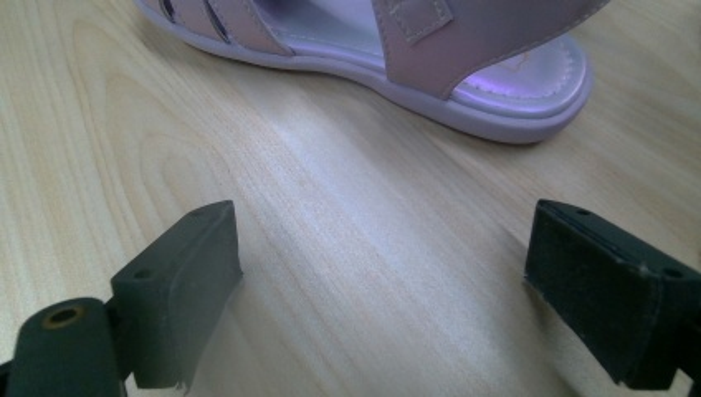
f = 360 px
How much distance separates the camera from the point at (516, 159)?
11.9 cm

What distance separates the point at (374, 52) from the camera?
12.5 cm

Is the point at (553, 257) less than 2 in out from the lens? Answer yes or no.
No

